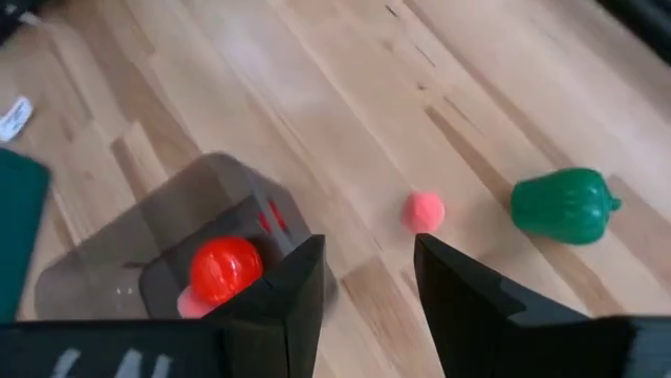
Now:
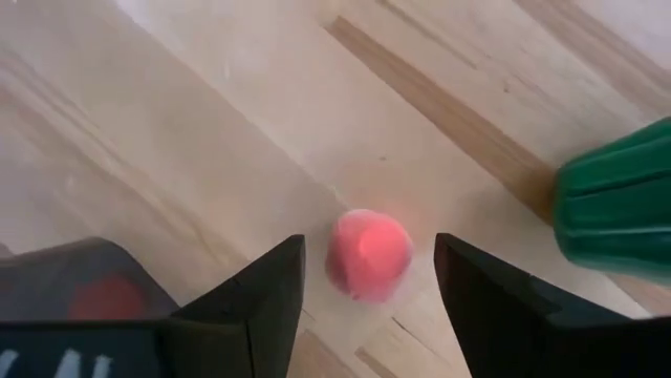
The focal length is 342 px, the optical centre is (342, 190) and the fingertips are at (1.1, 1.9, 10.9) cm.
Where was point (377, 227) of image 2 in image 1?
[431, 195]
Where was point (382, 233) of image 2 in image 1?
[432, 202]
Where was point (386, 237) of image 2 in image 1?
[434, 204]
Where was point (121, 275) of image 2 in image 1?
[284, 209]
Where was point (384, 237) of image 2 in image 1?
[433, 204]
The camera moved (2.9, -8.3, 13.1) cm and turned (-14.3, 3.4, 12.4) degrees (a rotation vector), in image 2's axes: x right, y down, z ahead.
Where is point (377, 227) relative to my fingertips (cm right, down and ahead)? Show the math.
Match in image 1: (431, 195)
Lens distortion: small
Corrected for the turn = (431, 195) rotated by (14.3, -3.4, -12.4) degrees = (402, 92)
Disparity in y = 92 - 227 = -135 px
Pixels from centre = 92 - 190 = -98 px
Depth = (focal length · move down - pixels from centre · move ahead) / disparity = (342 · (-8.3) - (-98) · 13.1) / (-135) = (-2838.6 - (-1283.8)) / (-135) = -1554.8 / (-135) = 11.5 cm
Right of the camera = (x - centre x) · depth / focal length = (377 - 342) · 11.5 / 342 = 1.2 cm
Down from the camera = (y - centre y) · depth / focal length = (227 - 190) · 11.5 / 342 = 1.2 cm
Offset = (right, down, depth) - fingertips = (1.2, 1.2, 11.5) - (1.1, 1.9, 10.9) = (0.1, -0.7, 0.6) cm
Between the fingers? maybe
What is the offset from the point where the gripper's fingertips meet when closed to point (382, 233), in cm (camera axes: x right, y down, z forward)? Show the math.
Match in image 1: (432, 202)
Lens distortion: small
Corrected for the turn = (432, 202) rotated by (14.3, -3.4, -12.4) degrees = (404, 99)
Disparity in y = 99 - 233 = -134 px
Pixels from centre = 99 - 190 = -91 px
Depth = (focal length · move down - pixels from centre · move ahead) / disparity = (342 · (-8.3) - (-91) · 13.1) / (-134) = (-2838.6 - (-1192.1)) / (-134) = -1646.5 / (-134) = 12.3 cm
Right of the camera = (x - centre x) · depth / focal length = (382 - 342) · 12.3 / 342 = 1.4 cm
Down from the camera = (y - centre y) · depth / focal length = (233 - 190) · 12.3 / 342 = 1.5 cm
Offset = (right, down, depth) - fingertips = (1.4, 1.5, 12.3) - (1.1, 1.9, 10.9) = (0.3, -0.4, 1.4) cm
Between the fingers? maybe
